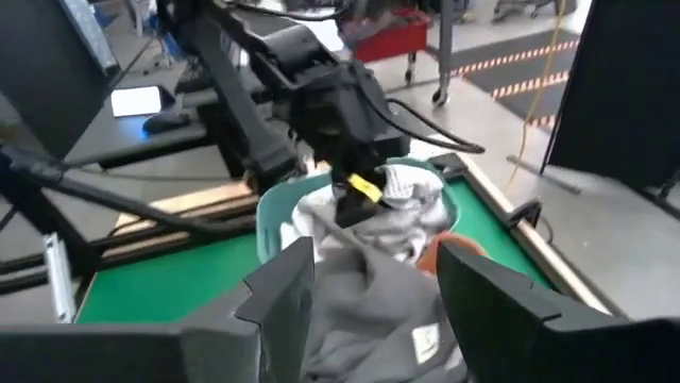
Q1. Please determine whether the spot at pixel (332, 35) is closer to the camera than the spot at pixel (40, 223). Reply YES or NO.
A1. NO.

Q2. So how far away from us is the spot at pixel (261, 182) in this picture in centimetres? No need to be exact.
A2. About 58 centimetres.

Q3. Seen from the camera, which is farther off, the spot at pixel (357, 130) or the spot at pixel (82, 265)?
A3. The spot at pixel (82, 265).

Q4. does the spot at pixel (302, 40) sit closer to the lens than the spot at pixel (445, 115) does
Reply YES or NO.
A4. YES.

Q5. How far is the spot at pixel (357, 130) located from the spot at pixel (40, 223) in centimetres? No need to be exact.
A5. About 55 centimetres.

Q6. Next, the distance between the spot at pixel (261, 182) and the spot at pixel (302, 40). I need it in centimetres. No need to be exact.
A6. About 27 centimetres.

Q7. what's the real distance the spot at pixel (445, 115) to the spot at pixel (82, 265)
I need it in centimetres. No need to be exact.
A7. About 246 centimetres.

